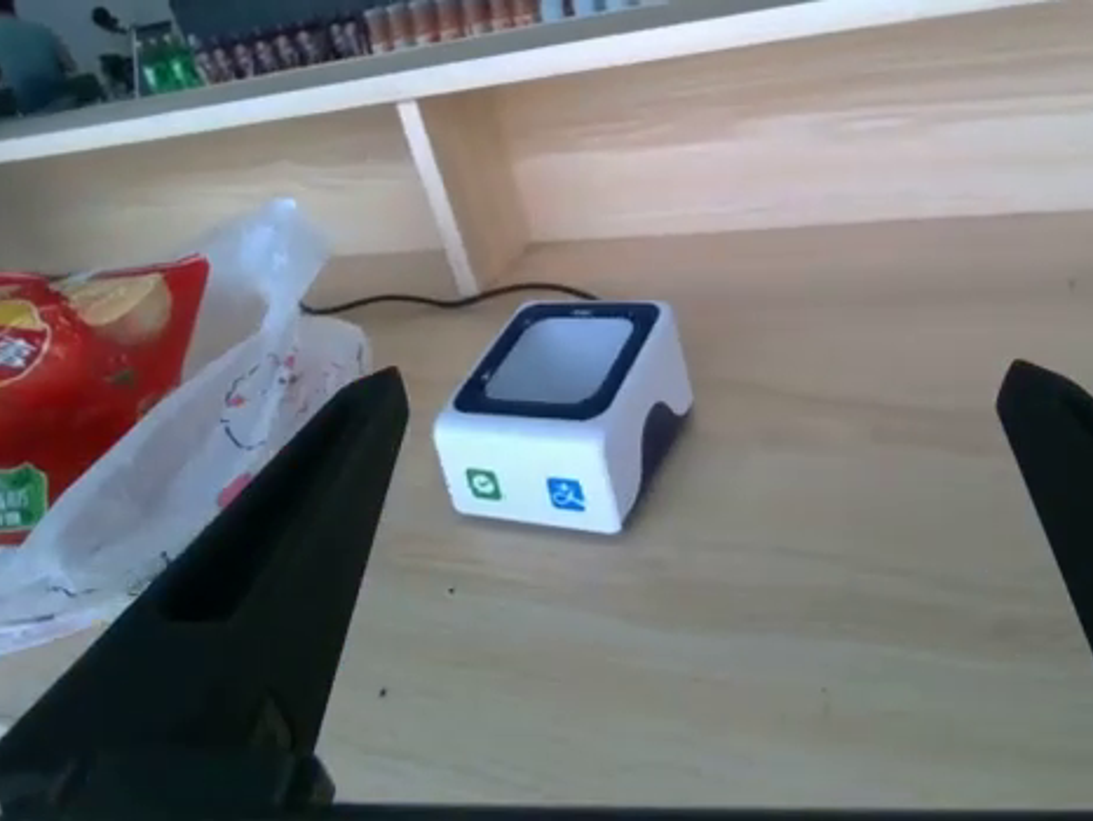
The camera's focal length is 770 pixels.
Seen from the camera, which is farther off, the chips at (34, 374) or the scanner at (561, 416)? Reply in plain English.
That's the chips.
Please tell me the depth of the bag at (233, 446) as seen from the camera. Reply in plain English.
Maybe 16.0 in.
The scanner at (561, 416) — how wide is it in reality? Reply in plain English.
5.1 in
